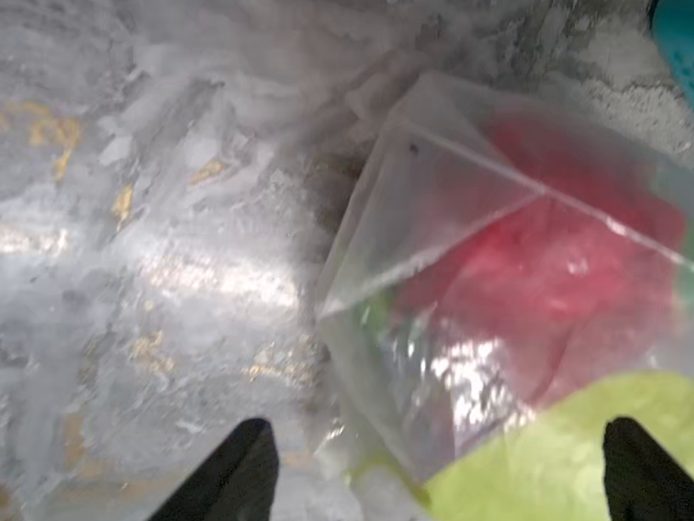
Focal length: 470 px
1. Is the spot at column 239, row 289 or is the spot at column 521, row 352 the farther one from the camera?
spot at column 239, row 289
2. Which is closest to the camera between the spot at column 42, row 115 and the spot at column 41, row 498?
spot at column 42, row 115
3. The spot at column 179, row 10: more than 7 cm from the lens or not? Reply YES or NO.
YES
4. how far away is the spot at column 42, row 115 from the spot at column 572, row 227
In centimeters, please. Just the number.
15.8
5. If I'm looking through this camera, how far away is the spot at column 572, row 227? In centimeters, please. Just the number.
11.6
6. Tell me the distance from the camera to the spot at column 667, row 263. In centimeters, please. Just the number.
11.5
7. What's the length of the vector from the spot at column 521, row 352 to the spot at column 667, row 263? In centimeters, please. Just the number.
4.6
